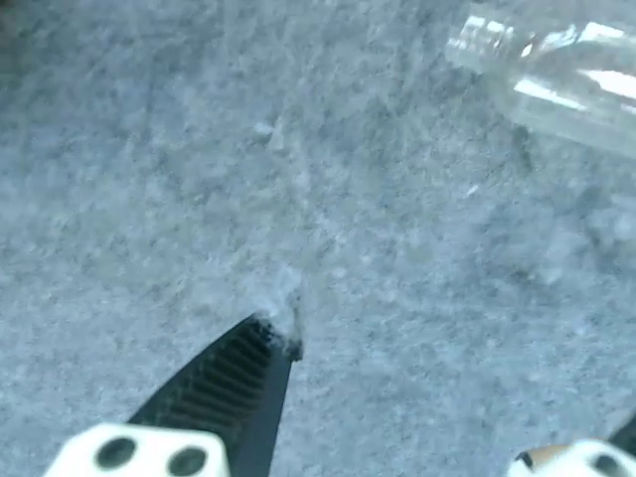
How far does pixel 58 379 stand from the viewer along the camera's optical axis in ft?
0.700

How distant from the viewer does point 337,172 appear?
178 millimetres

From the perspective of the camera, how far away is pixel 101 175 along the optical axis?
7.11 inches

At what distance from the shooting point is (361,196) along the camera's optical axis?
18.1cm

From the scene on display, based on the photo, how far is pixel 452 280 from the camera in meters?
0.193

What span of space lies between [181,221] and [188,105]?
0.046 metres

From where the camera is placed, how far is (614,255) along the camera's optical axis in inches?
7.38

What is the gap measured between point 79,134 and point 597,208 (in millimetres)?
207

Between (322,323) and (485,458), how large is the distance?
0.111m

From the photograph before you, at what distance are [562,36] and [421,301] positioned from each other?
0.374ft

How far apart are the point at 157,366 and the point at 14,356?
6.7 cm

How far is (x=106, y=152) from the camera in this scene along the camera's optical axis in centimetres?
17.7

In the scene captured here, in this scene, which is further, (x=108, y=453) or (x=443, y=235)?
(x=443, y=235)

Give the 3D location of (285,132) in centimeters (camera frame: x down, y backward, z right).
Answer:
(-4.1, -17.3, -1.2)

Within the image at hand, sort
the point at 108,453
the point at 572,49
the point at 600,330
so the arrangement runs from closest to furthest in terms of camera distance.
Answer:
the point at 108,453
the point at 572,49
the point at 600,330

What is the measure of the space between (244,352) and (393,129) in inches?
4.11

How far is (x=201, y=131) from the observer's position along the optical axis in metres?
0.174

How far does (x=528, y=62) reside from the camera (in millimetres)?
163

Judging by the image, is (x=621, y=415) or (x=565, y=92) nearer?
(x=565, y=92)

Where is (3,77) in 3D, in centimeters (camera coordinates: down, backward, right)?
(-6.1, -16.9, -11.8)

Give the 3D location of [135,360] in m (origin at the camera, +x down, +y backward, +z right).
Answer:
(0.057, -0.209, -0.084)

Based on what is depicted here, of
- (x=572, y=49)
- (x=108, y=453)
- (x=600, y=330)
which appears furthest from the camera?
(x=600, y=330)

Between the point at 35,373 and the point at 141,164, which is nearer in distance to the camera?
the point at 141,164
